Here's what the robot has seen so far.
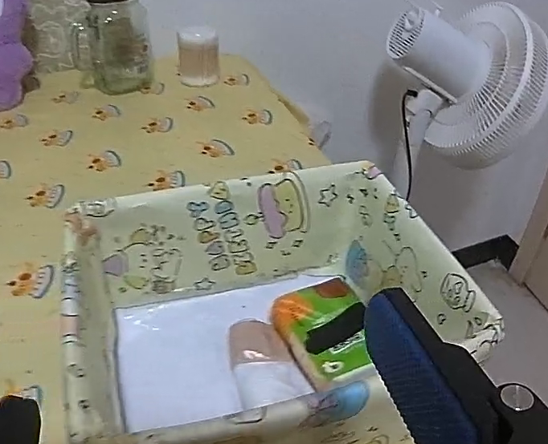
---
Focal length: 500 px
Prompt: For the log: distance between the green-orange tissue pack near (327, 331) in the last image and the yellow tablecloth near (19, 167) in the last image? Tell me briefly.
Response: Roughly 0.370 m in a straight line.

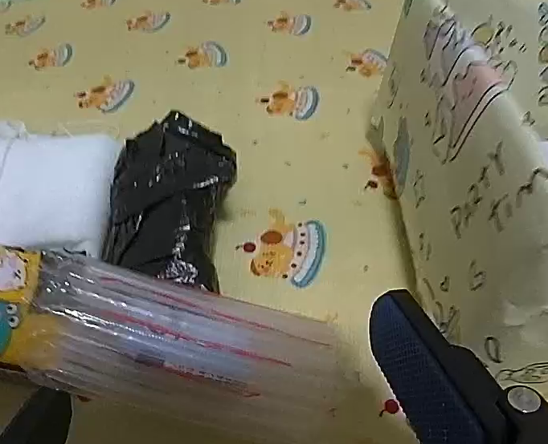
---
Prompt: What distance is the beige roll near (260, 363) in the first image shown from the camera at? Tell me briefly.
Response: Approximately 0.293 m.

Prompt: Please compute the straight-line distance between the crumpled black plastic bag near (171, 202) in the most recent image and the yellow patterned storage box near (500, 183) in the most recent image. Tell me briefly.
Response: About 0.121 m, straight-line.

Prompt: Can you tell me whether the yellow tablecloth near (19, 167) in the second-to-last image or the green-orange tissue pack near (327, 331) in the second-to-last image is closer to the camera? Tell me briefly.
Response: It looks like the green-orange tissue pack is nearer.

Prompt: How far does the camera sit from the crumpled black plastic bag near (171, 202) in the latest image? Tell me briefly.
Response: About 0.190 m.

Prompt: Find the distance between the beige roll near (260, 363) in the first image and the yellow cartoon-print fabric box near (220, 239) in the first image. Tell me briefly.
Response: I get 0.082 m.

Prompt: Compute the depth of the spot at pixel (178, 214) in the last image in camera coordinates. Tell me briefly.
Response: Close to 0.188 m.

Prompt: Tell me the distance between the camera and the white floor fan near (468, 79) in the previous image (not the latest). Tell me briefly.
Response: It's about 0.724 m away.

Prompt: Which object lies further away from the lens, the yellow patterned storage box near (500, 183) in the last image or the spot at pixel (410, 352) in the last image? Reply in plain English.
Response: Farther: the yellow patterned storage box near (500, 183) in the last image

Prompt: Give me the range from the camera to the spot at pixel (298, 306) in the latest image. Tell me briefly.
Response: Estimated at 0.197 m.

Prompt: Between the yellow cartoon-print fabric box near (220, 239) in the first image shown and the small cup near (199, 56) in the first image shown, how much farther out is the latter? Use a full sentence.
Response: The small cup near (199, 56) in the first image shown sits 0.318 m further back.

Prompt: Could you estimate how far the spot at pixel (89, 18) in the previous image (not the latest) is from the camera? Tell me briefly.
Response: 0.560 m.

